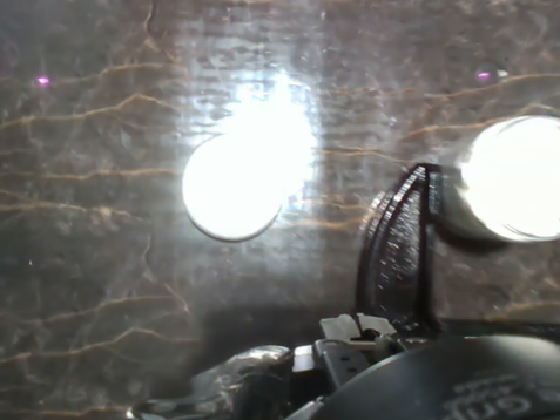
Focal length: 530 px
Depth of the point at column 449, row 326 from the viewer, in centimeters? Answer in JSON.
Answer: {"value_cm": 33.3}
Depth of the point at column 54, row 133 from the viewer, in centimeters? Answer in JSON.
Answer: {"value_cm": 33.2}
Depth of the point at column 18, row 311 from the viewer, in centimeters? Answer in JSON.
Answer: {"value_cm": 32.7}
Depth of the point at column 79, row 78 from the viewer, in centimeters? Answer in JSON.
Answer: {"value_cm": 33.4}
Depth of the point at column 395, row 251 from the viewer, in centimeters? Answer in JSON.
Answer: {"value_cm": 32.6}
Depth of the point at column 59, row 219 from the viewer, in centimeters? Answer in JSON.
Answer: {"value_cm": 33.0}
